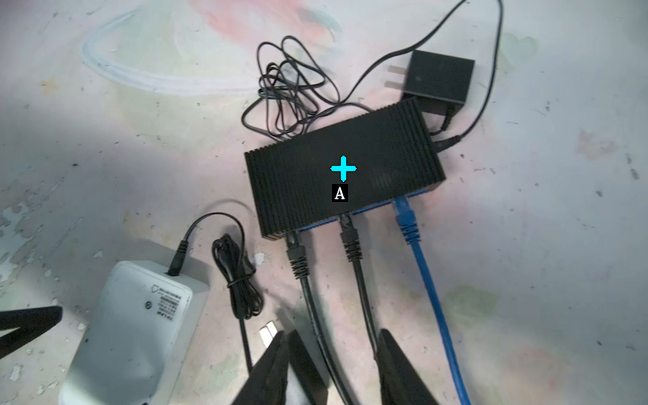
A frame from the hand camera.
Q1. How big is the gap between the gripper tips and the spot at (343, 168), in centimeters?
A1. approx. 11.3cm

